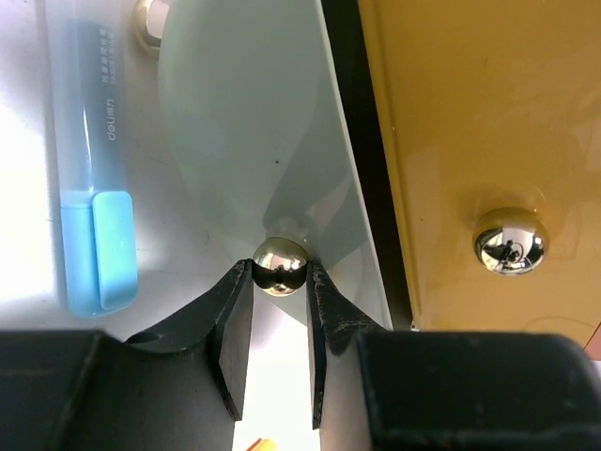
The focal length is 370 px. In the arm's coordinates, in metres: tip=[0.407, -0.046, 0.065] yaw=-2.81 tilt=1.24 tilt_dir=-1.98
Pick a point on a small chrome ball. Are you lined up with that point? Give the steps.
Small chrome ball: at (280, 260)
Spot straight below the gripper: (280, 270)
Offset right in the picture ≈ -0.011 m
Offset up in the picture ≈ 0.006 m
Picture right, in the arm's axes = (cos(yaw), sin(yaw)) = (cos(-2.81), sin(-2.81)) = (-0.946, -0.326)
Picture up, in the arm's axes = (-sin(yaw), cos(yaw)) = (0.326, -0.946)
Move = offset right × picture right + offset up × picture up = -0.011 × (-0.946, -0.326) + 0.006 × (0.326, -0.946) = (0.012, -0.002) m
Target = tip + move = (0.407, -0.046) + (0.012, -0.002) = (0.419, -0.048) m
Distance to move = √(0.012² + (-0.002)²) = 0.012 m
Lined up (within 0.02 m)? 0.012 < 0.02, so yes
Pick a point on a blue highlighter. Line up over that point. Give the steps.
Blue highlighter: at (84, 37)
Spot straight below the gripper: (280, 270)
Offset right in the picture ≈ -0.048 m
Offset up in the picture ≈ 0.083 m
Picture right, in the arm's axes = (cos(yaw), sin(yaw)) = (cos(-2.81), sin(-2.81)) = (-0.946, -0.326)
Picture up, in the arm's axes = (-sin(yaw), cos(yaw)) = (0.326, -0.946)
Move = offset right × picture right + offset up × picture up = -0.048 × (-0.946, -0.326) + 0.083 × (0.326, -0.946) = (0.072, -0.063) m
Target = tip + move = (0.407, -0.046) + (0.072, -0.063) = (0.479, -0.109) m
Distance to move = √(0.072² + (-0.063)²) = 0.096 m
Lined up before the move (within 0.02 m)? 0.096 ≥ 0.02, so no
